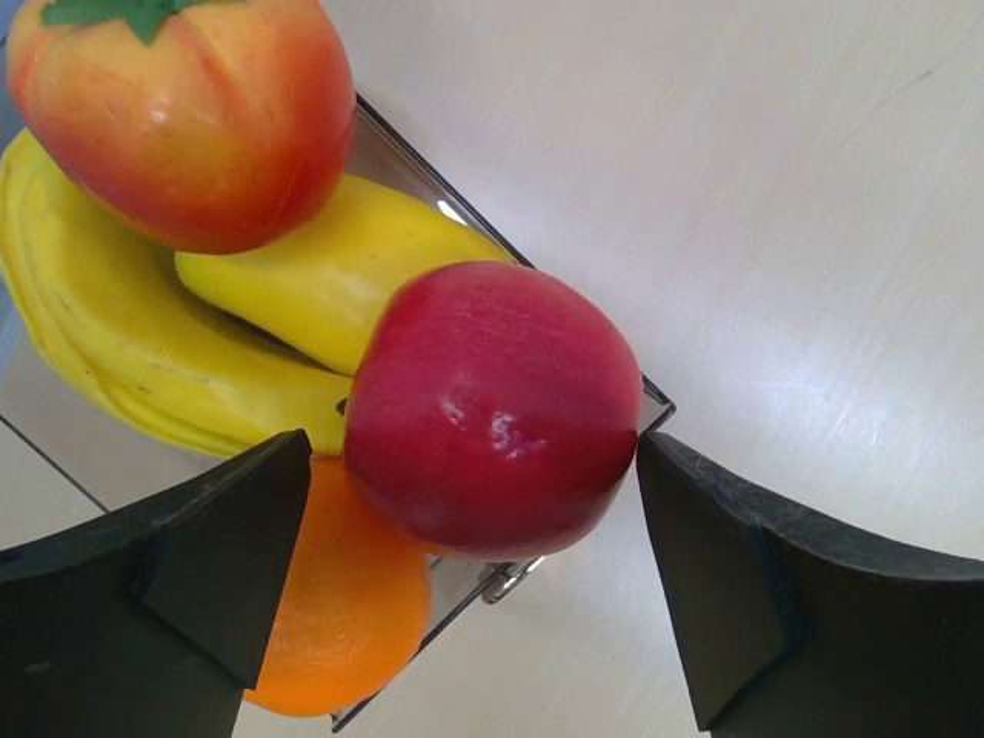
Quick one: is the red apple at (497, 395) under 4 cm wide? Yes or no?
No.
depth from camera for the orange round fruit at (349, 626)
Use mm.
168 mm.
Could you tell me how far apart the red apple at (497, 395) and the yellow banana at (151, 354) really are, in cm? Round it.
12 cm.
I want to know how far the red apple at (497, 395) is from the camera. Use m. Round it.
0.13 m.
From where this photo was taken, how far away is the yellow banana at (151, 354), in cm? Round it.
18 cm.
